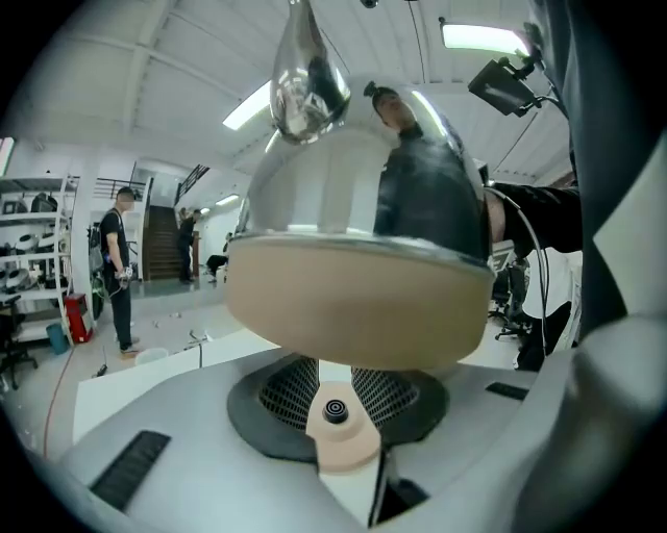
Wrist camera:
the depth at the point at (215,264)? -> about 3.166 m
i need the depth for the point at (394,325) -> about 0.086 m
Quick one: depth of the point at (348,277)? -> about 0.086 m
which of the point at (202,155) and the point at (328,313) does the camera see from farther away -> the point at (202,155)
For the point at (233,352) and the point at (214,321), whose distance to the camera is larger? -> the point at (214,321)
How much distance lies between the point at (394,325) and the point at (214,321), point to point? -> about 2.630 m
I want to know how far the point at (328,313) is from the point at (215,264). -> about 4.140 m
